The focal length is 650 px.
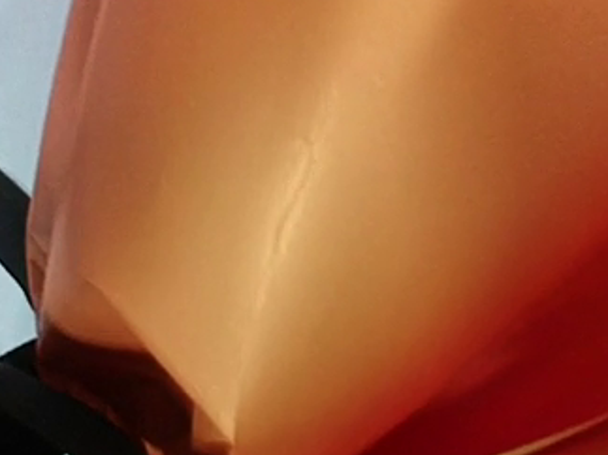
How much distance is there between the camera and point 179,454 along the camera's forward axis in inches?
3.22

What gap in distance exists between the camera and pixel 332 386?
2.95 inches

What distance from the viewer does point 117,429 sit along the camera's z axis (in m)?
0.089

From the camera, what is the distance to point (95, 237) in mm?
81

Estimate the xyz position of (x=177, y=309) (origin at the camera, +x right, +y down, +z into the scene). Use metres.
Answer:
(-0.015, 0.009, 0.075)

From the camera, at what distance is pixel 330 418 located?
76 mm

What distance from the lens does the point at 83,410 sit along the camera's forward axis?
8.9cm

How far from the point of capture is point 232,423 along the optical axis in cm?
7.3

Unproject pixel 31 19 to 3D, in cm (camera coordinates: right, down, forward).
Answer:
(-11.1, -8.8, 24.3)

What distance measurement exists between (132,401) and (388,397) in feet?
0.116

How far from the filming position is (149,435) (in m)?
0.086

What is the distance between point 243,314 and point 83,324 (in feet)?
0.088

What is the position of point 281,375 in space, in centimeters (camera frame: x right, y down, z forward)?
(-0.3, 1.7, 7.3)

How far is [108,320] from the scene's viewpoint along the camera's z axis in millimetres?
80
